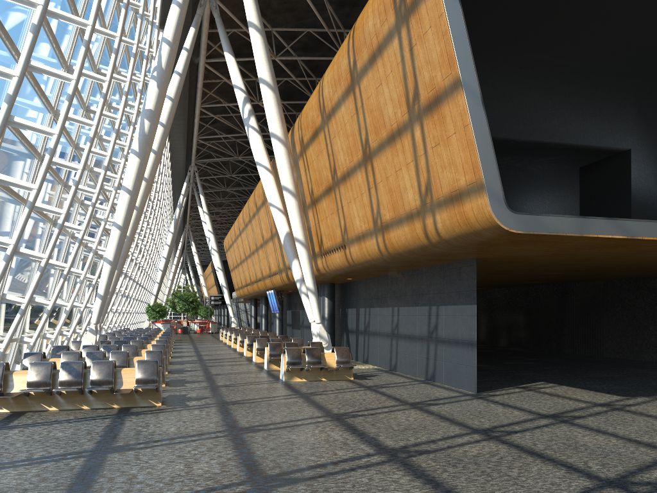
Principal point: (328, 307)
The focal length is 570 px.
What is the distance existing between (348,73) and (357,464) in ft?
30.5

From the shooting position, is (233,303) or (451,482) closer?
(451,482)

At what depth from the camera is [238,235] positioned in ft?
121

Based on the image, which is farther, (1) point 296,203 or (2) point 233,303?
(2) point 233,303

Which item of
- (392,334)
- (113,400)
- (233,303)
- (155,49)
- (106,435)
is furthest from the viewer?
(233,303)

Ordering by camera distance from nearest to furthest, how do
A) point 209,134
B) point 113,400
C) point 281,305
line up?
point 113,400, point 281,305, point 209,134

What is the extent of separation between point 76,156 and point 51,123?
352 centimetres

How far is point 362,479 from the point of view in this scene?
6.08 m

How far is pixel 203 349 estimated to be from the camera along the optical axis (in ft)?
92.3

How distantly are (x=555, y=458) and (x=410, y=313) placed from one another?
31.1 feet

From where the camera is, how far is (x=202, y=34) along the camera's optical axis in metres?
25.9

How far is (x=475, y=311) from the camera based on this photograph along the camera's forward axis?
501 inches

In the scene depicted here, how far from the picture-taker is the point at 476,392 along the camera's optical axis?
499 inches

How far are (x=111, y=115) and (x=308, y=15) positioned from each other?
1763 cm

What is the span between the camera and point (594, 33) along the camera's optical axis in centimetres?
1348

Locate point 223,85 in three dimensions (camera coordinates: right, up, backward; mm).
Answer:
(-6972, 14806, -37592)

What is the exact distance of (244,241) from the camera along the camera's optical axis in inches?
1376

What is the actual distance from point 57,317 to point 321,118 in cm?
1175

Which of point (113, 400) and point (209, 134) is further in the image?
point (209, 134)

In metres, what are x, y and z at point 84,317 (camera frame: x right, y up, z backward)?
(-11.03, -0.43, -25.56)

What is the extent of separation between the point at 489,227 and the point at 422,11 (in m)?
3.65

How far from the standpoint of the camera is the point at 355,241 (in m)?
15.1

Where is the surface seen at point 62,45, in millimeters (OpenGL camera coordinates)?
(-5996, 5906, -12754)
